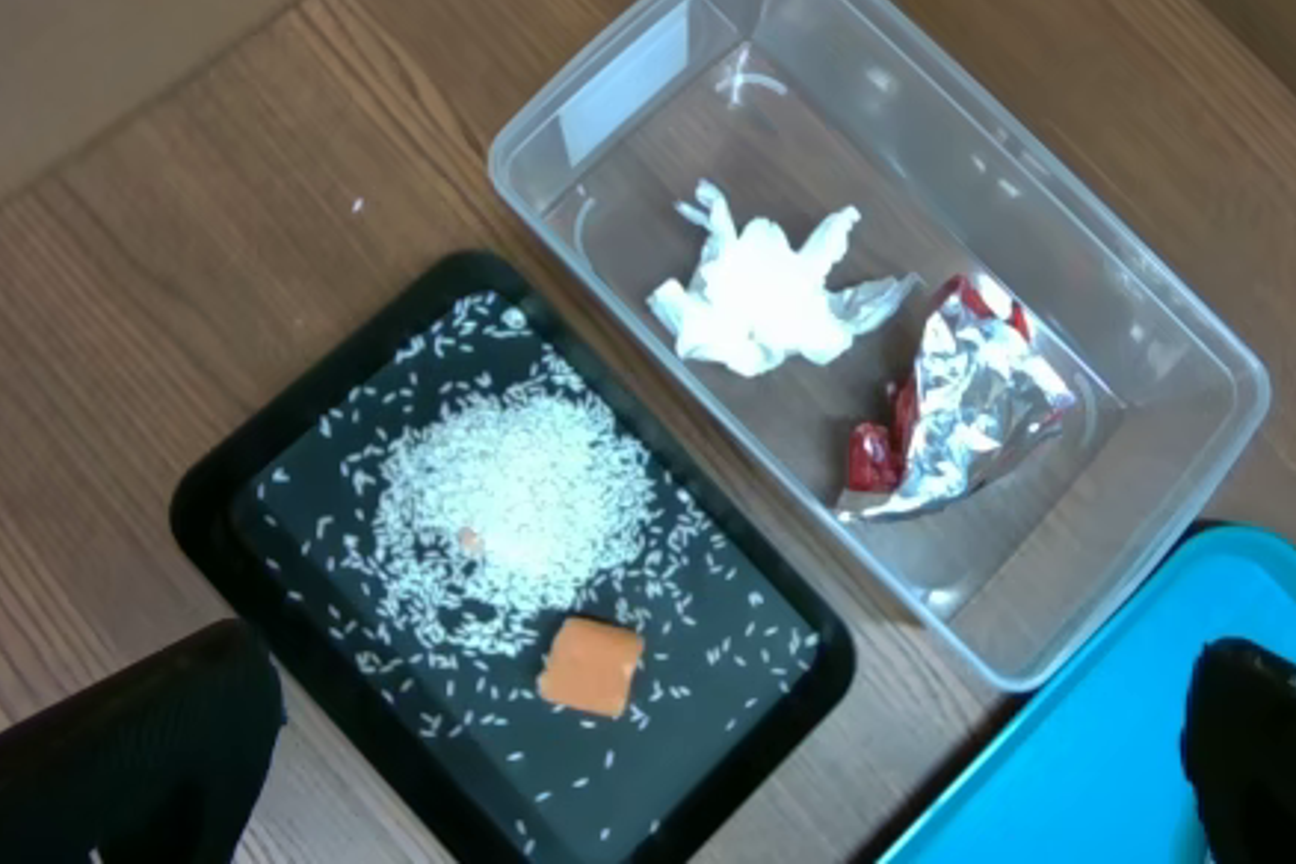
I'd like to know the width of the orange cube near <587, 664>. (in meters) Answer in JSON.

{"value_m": 0.039}

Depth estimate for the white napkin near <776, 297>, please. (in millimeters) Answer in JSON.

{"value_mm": 458}

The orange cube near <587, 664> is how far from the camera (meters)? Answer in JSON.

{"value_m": 0.432}

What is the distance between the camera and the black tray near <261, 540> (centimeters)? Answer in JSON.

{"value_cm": 44.8}

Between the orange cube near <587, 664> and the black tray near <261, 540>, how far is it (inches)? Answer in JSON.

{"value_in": 6.5}

